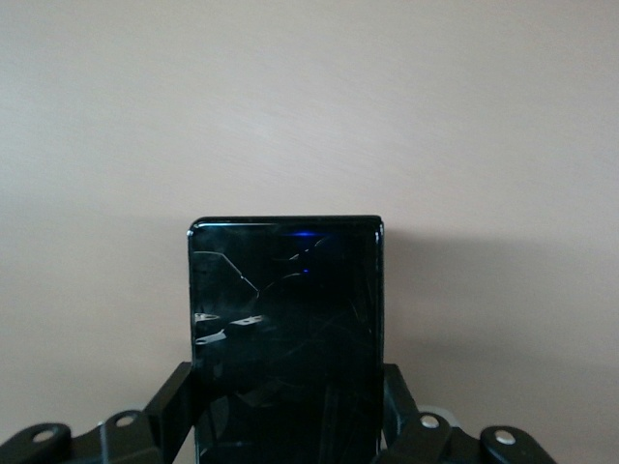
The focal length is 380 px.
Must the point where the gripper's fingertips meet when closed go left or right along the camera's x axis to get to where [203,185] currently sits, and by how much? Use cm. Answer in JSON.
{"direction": "left", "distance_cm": 4.9}

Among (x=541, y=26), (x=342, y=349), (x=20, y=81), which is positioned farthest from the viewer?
(x=20, y=81)

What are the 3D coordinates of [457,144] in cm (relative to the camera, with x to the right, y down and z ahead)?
(7.5, -4.7, 19.2)

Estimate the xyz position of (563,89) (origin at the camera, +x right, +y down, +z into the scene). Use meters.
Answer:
(0.125, -0.073, 0.185)

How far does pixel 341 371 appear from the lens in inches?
5.16

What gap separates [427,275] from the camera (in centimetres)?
20.0

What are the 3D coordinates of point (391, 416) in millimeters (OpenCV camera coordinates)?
(27, 61, 126)

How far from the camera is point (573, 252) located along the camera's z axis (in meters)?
0.193

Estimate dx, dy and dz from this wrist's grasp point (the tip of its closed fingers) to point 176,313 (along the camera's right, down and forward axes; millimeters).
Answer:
(-67, -18, 49)

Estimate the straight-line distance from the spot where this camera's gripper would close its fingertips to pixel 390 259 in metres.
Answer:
0.081

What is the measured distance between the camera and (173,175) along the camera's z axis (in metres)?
0.204

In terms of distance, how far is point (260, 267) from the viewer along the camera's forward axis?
0.131 meters

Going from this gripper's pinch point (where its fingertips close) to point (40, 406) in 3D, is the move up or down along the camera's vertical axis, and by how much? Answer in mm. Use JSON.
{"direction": "down", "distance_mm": 41}

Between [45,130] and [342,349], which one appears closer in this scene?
[342,349]

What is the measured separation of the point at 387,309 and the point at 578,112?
13.9 cm

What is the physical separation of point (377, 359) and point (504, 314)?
0.342 feet

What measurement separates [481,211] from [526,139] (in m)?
0.042

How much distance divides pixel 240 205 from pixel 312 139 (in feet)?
0.172

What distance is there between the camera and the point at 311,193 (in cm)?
20.0

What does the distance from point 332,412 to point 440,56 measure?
0.172m

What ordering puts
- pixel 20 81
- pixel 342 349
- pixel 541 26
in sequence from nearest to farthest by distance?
1. pixel 342 349
2. pixel 541 26
3. pixel 20 81

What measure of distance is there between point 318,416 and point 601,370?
167mm

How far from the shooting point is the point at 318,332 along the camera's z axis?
13.1 cm

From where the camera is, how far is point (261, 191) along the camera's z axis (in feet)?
0.662

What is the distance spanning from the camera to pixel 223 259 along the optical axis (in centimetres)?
13.2

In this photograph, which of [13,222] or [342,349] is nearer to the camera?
[342,349]

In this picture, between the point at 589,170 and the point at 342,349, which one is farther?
the point at 589,170
